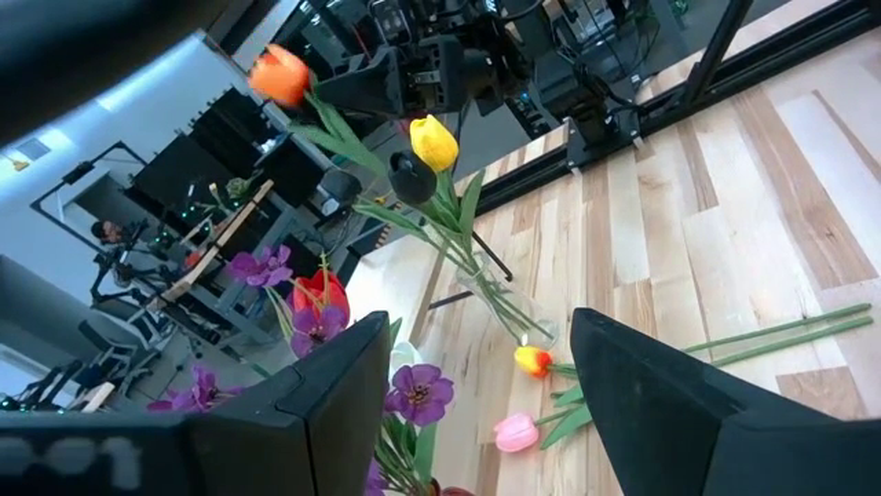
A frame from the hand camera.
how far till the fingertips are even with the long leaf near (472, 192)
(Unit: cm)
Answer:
~31.6 cm
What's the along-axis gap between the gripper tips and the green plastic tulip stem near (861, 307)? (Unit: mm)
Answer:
~219 mm
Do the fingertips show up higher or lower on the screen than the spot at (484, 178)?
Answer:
Lower
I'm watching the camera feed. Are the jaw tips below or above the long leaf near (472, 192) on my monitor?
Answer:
Below
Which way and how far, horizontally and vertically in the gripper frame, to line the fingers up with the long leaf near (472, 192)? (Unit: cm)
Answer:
1.6 cm to the right, 3.5 cm down
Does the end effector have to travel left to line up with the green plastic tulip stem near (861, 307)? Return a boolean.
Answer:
False
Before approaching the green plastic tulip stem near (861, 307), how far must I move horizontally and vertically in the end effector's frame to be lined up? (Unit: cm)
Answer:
32.1 cm to the right, 10.6 cm down
